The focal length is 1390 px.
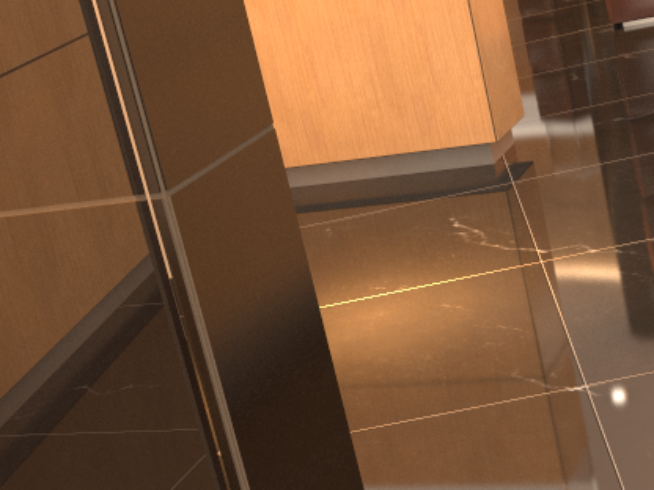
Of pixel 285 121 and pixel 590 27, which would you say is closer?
pixel 285 121

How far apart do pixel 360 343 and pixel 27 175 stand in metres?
2.31

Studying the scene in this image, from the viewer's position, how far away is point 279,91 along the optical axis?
19.2 ft

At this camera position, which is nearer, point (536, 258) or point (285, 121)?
point (536, 258)

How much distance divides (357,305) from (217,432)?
82.2 inches

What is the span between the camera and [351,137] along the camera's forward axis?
580 cm

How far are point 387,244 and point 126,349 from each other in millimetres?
2950

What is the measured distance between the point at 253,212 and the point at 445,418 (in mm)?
1176

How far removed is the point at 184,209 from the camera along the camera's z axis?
222cm

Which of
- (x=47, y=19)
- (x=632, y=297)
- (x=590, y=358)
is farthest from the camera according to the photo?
(x=632, y=297)

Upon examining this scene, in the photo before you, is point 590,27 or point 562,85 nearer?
point 562,85

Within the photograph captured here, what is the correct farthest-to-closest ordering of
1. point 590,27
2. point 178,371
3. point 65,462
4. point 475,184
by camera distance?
point 590,27
point 475,184
point 178,371
point 65,462

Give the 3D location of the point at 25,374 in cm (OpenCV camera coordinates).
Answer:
(-37, 16, 173)

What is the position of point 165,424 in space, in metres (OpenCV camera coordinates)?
(-0.24, 0.27, 2.11)

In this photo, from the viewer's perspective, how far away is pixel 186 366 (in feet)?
7.30

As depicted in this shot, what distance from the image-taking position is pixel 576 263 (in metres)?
4.28

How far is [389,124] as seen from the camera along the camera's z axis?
18.7 feet

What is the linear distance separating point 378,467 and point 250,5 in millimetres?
2978

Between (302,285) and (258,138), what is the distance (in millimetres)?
290

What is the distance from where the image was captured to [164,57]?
2205 mm

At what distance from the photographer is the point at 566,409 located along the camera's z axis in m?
3.30

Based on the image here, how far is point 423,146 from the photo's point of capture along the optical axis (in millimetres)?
5687

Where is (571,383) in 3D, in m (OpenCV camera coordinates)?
(0.60, 0.34, 3.43)
